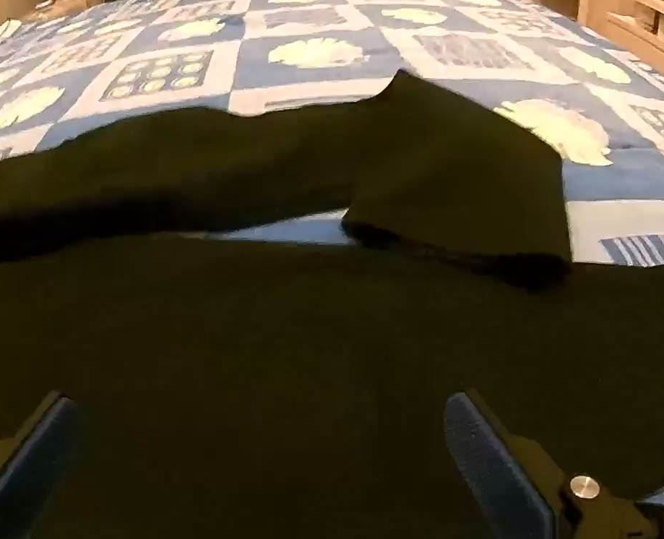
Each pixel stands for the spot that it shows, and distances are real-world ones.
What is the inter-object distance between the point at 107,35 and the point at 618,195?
1015 millimetres

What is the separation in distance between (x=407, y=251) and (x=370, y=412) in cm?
10.7

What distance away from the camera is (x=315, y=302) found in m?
0.231

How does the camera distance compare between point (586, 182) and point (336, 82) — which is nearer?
point (586, 182)

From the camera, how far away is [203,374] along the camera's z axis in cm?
19.8

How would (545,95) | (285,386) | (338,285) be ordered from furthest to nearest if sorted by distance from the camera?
(545,95) > (338,285) > (285,386)

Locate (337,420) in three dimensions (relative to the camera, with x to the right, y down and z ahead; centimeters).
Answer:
(0.4, 6.4, 18.2)

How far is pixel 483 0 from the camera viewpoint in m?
0.945

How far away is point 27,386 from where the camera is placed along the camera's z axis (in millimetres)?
185

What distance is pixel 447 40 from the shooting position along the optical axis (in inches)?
24.38

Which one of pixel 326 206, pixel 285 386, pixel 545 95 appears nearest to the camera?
pixel 285 386

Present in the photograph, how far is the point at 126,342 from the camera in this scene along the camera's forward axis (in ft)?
0.692

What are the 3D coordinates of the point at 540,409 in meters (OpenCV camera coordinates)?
(0.098, 0.063, 0.182)

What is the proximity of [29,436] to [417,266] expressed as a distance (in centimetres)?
21.1

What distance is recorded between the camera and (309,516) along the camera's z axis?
0.152m

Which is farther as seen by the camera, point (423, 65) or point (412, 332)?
point (423, 65)

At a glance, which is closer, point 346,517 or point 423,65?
point 346,517

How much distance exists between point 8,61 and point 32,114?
587 mm

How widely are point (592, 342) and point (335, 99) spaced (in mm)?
346

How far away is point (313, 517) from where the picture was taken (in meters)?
0.152

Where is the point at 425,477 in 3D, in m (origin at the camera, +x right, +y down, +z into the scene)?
(0.040, 0.082, 0.162)

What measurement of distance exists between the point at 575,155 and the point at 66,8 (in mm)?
2364

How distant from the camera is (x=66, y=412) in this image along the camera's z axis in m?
0.088
